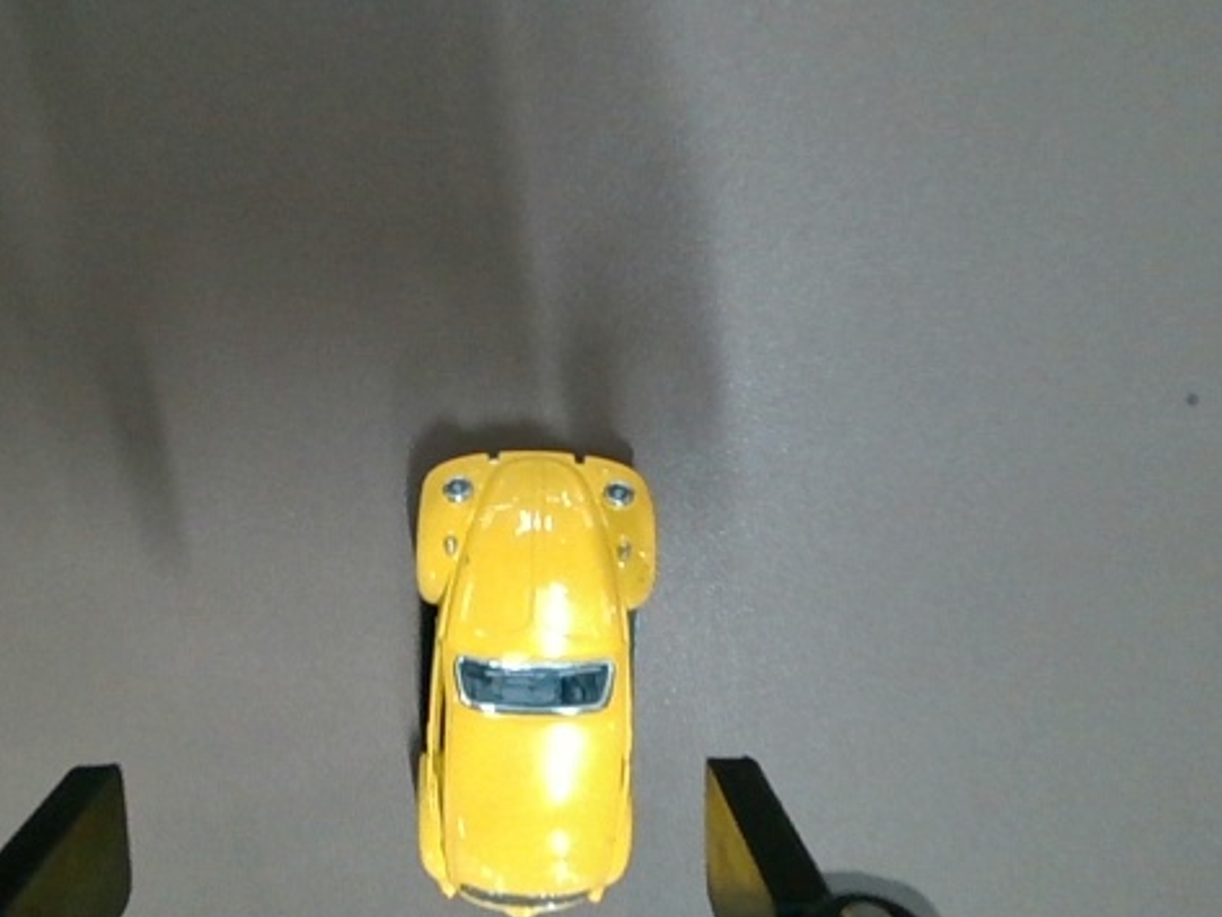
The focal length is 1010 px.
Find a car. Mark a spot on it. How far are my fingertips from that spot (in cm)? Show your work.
Where the fingertips would meet: pixel (419, 775), depth ≈ 16.4 cm
Car: pixel (526, 677), depth ≈ 18.5 cm
Ahead = object depth - fingertip depth = 18.5 - 16.4 = 2.1 cm
Right of the fingertips ≈ 1.8 cm
Down from the fingertips ≈ -1.1 cm
Distance = √(ahead² + right² + down²) = √(2.1² + 1.8² + (-1.1)²) = 3.0 cm
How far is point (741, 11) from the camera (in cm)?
18.2
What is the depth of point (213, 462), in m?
0.20
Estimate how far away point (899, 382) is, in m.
0.20
